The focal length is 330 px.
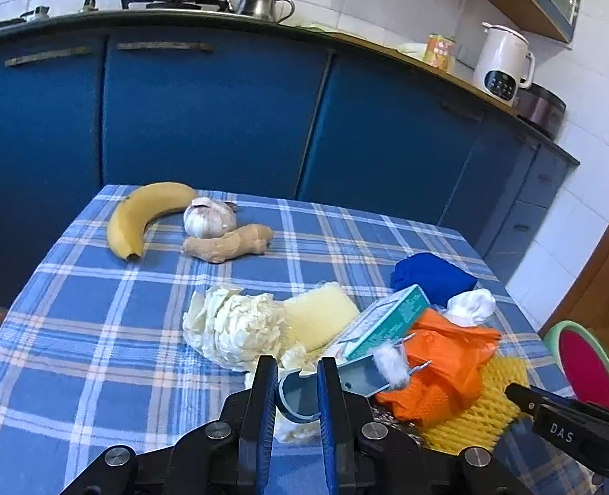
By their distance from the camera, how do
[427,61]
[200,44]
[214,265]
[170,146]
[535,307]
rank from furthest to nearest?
[535,307]
[427,61]
[170,146]
[200,44]
[214,265]

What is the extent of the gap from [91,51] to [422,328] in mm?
562

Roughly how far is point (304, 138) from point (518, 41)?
87.1 cm

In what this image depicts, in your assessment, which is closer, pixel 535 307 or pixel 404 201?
pixel 404 201

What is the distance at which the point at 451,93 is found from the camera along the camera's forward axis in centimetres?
66.6

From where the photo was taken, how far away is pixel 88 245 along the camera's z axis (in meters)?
0.284

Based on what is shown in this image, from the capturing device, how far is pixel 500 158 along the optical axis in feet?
2.854

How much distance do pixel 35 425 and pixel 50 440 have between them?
0.63 inches

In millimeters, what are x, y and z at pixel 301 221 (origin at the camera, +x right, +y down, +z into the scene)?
(-3, -32, 407)

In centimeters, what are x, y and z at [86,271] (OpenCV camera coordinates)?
(-19.7, 1.7, 25.4)

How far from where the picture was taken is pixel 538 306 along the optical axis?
1.281 m

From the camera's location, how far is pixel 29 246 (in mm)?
472

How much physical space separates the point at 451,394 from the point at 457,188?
819 mm

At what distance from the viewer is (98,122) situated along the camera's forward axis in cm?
43.6

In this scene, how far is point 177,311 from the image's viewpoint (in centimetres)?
24.5

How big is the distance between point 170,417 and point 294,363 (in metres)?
0.084

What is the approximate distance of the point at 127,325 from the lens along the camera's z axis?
0.723 ft

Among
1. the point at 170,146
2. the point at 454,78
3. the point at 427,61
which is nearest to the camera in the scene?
the point at 170,146

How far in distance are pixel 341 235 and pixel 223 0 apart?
655mm

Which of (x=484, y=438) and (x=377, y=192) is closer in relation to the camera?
(x=484, y=438)

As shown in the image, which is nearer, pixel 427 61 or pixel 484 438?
pixel 484 438

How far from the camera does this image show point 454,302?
0.258m

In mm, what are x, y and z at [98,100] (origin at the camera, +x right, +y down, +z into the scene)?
(-322, -241, 416)
